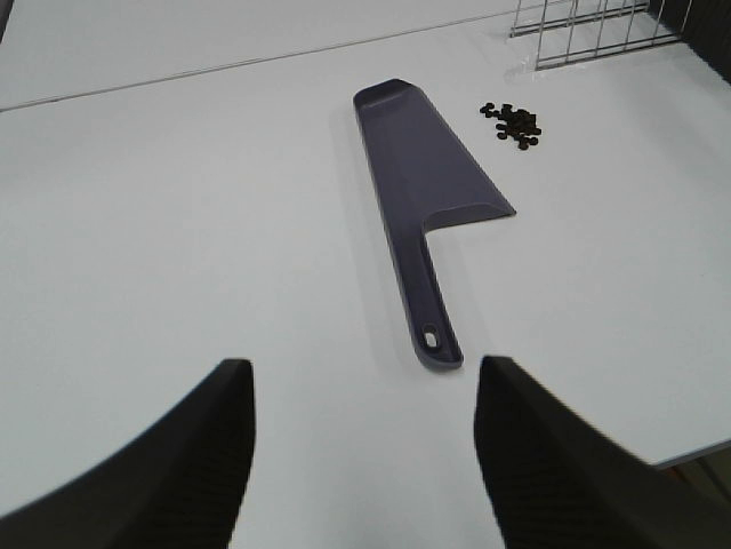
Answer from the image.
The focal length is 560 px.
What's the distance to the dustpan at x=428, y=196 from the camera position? 20.5 inches
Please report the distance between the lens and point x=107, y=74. 27.6 inches
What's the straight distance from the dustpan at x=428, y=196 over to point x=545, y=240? 4.3 inches
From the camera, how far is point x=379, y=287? 18.1 inches
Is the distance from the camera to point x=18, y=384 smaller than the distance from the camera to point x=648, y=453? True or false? false
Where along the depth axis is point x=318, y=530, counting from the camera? 13.4 inches
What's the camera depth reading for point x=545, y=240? 19.0 inches
